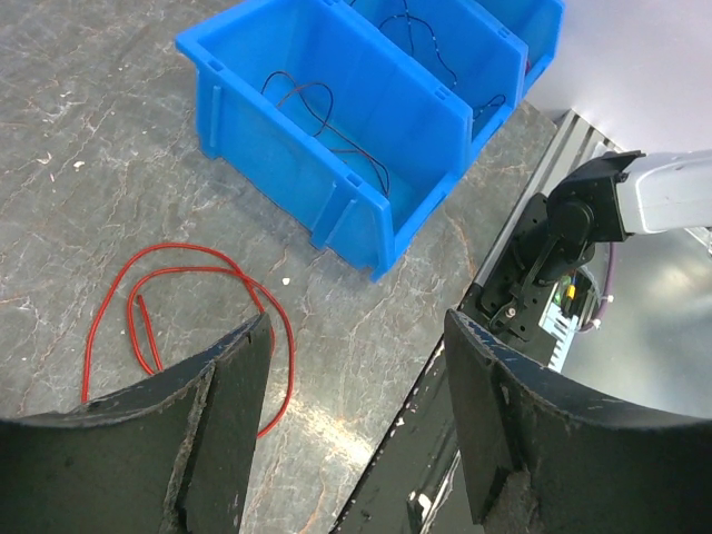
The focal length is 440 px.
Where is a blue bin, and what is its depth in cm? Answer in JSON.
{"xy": [396, 114], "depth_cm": 43.2}
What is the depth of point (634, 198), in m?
0.358
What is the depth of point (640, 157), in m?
0.383
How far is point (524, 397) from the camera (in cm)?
7.9
